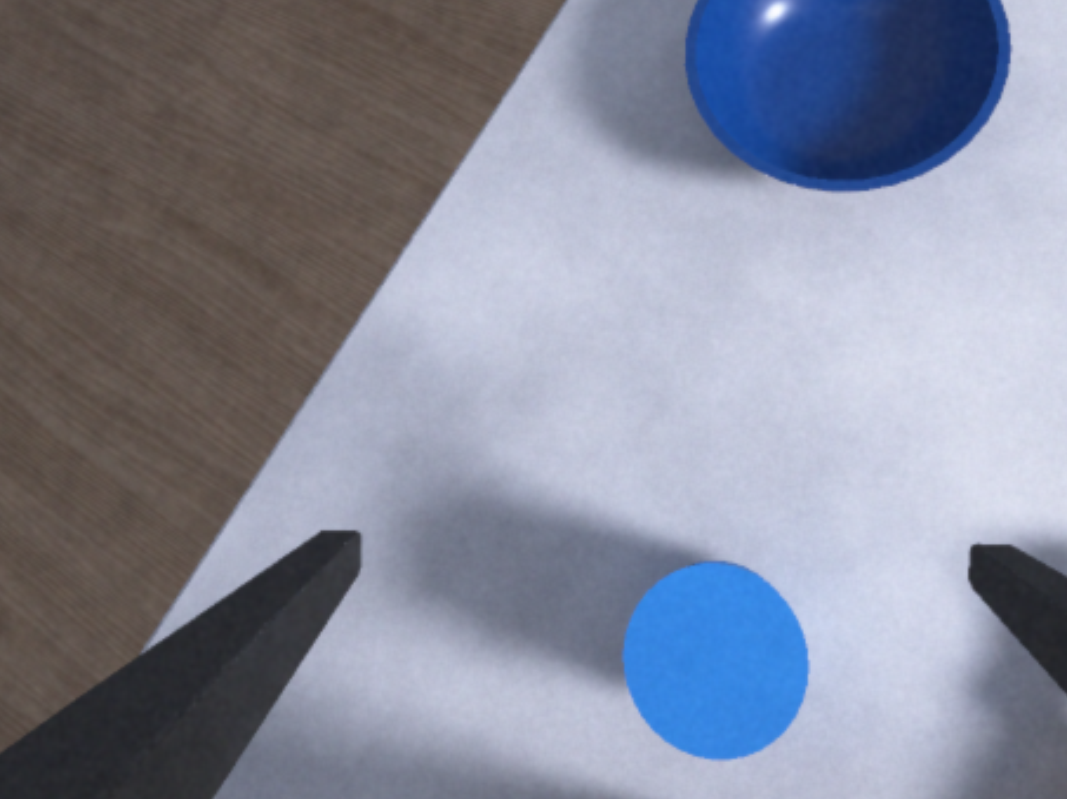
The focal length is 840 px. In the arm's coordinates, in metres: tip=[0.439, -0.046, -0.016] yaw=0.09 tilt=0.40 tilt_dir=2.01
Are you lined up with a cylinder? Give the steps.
Cylinder: at (717, 661)
Going straight down, the gripper lands at: (687, 553)
Gap right in the image ≈ 0.008 m
Gap up in the image ≈ -0.021 m
Image right, in the arm's axes = (cos(yaw), sin(yaw)) = (cos(0.09), sin(0.09)) = (0.996, 0.090)
Image up, in the arm's axes = (-sin(yaw), cos(yaw)) = (-0.090, 0.996)
Move = gap right × image right + gap up × image up = 0.008 × (0.996, 0.090) + (-0.021) × (-0.090, 0.996) = (0.010, -0.020) m
New position = tip + move = (0.439, -0.046) + (0.010, -0.020) = (0.449, -0.066) m
Distance to move = √(0.010² + (-0.020)²) = 0.022 m
Lined up (within 0.02 m)? 0.022 ≥ 0.02, so no
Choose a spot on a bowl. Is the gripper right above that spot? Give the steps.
Bowl: at (846, 50)
Going straight down, the gripper lands at: (687, 553)
Gap right in the image ≈ 0.047 m
Gap up in the image ≈ 0.139 m
Image right, in the arm's axes = (cos(yaw), sin(yaw)) = (cos(0.09), sin(0.09)) = (0.996, 0.090)
Image up, in the arm's axes = (-sin(yaw), cos(yaw)) = (-0.090, 0.996)
Move = gap right × image right + gap up × image up = 0.047 × (0.996, 0.090) + 0.139 × (-0.090, 0.996) = (0.034, 0.143) m
New position = tip + move = (0.439, -0.046) + (0.034, 0.143) = (0.473, 0.097) m
Distance to move = √(0.034² + 0.143²) = 0.147 m
Lined up (within 0.02 m)? 0.147 ≥ 0.02, so no
